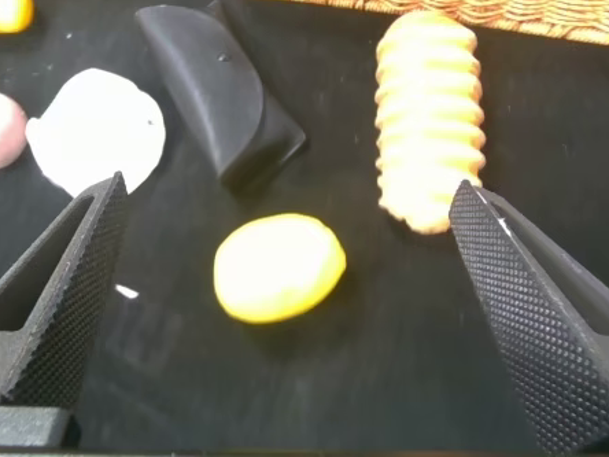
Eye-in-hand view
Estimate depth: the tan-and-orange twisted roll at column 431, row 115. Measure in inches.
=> Somewhere near 10.5 in.
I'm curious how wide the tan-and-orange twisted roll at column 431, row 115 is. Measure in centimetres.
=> That'd be about 6.2 cm.
